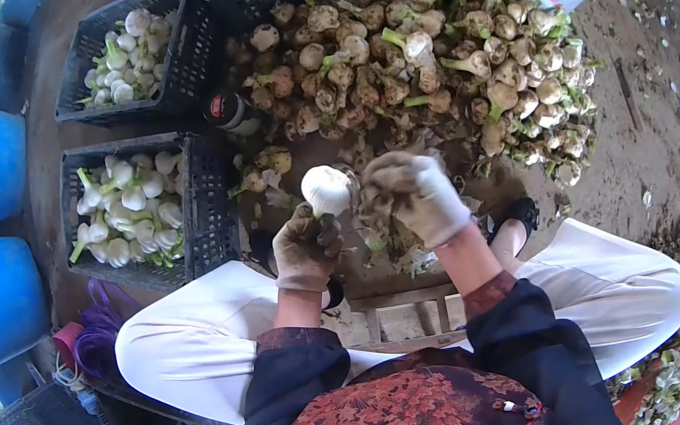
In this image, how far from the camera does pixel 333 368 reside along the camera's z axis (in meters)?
0.38

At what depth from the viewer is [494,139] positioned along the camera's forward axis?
0.56 metres

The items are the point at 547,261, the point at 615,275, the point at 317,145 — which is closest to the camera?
the point at 615,275

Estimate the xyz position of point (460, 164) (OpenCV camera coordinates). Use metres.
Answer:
(0.263, -0.105, 0.643)

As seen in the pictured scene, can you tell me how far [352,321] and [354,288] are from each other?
9.0 cm

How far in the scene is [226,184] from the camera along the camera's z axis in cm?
66.1

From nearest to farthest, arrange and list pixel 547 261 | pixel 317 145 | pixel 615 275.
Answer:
pixel 615 275
pixel 547 261
pixel 317 145

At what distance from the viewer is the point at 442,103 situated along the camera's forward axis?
53.9 cm

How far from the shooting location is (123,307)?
30.92 inches

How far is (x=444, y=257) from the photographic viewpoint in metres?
0.34

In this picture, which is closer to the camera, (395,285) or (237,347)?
(237,347)

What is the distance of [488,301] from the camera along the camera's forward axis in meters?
0.31

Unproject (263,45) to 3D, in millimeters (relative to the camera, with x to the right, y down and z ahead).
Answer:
(-173, -368, 604)

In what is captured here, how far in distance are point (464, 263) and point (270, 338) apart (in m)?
0.26

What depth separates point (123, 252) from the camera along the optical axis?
599 mm

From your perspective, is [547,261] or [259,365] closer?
[259,365]

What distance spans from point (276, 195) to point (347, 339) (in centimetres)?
38.9

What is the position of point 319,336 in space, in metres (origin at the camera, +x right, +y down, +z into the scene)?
(-0.028, 0.164, 0.388)

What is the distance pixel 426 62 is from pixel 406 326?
0.58 m

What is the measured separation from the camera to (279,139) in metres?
0.67

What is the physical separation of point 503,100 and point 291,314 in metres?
0.51

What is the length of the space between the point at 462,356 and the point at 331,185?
305 mm
